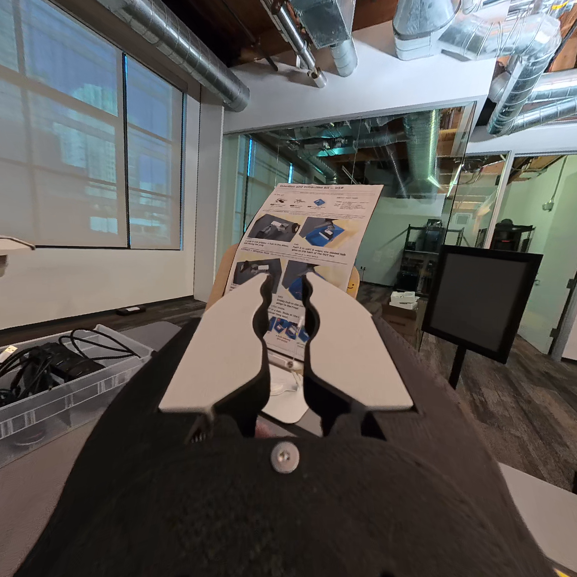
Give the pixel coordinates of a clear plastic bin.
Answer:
[78,402]

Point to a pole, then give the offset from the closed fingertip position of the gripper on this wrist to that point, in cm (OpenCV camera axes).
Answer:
(457,365), offset (56.3, 26.4, 65.8)

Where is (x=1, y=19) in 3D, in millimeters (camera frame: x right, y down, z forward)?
(-2193, -2050, 1847)

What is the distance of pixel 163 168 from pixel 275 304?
3.443 m

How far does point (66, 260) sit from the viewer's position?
237.6 centimetres

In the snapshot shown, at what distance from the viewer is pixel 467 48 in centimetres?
189.6

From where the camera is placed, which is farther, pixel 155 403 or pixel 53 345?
pixel 53 345

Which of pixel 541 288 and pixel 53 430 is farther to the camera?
pixel 541 288

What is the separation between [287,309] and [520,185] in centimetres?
592.4

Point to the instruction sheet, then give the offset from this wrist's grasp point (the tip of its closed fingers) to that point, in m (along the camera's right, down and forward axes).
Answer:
(312,246), offset (0.052, -0.081, 0.365)

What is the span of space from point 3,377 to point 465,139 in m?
3.873

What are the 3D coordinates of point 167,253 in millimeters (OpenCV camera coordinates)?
(-1655, -478, 3303)

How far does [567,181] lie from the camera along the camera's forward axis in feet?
10.597

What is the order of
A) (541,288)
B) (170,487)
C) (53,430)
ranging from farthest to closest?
(541,288) > (53,430) > (170,487)

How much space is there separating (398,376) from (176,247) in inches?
150.99

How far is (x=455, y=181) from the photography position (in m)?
3.727

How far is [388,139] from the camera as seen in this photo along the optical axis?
3838mm

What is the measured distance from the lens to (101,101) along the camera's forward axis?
8.060ft

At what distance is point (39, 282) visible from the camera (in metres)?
2.236

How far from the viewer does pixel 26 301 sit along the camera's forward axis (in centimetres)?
218.6
